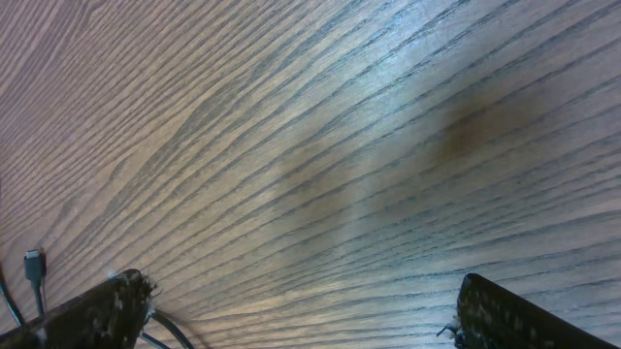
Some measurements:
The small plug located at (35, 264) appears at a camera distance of 11 inches.
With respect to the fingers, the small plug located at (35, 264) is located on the left.
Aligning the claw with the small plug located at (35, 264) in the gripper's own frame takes 10 inches to the left and 5 inches down.
